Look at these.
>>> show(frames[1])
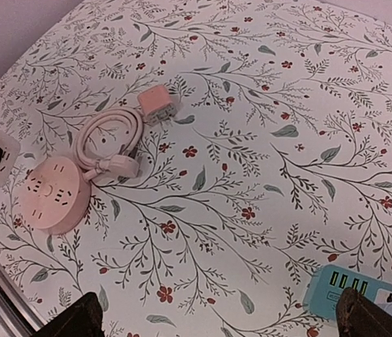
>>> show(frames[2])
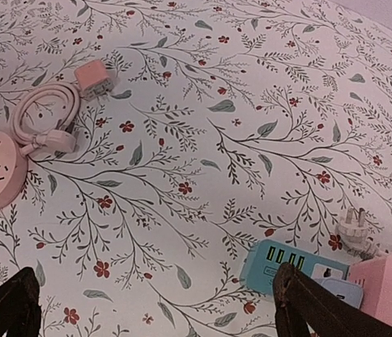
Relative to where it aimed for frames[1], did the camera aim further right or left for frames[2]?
right
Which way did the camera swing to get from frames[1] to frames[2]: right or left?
right
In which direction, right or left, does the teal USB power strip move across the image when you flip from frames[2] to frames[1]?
right
